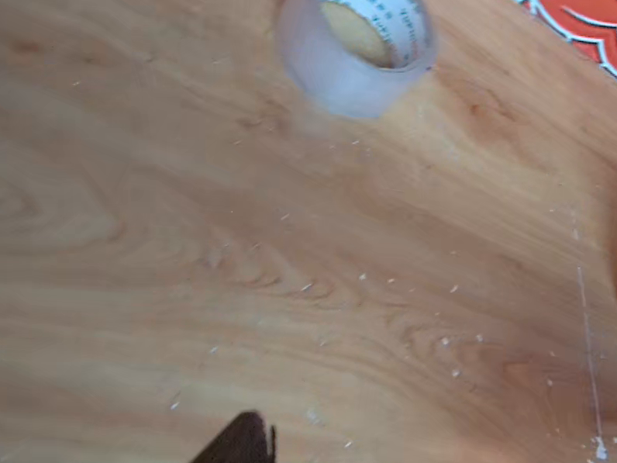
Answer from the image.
<question>Pixel column 494, row 77 further away than pixel column 185, row 371? Return a boolean.</question>
<answer>true</answer>
<question>Does pixel column 239, row 171 lie farther from the camera than pixel column 356, row 19? Return a boolean.</question>
<answer>false</answer>
<question>the camera and pixel column 394, row 328 less than 61 centimetres apart? Return a boolean.</question>
<answer>true</answer>
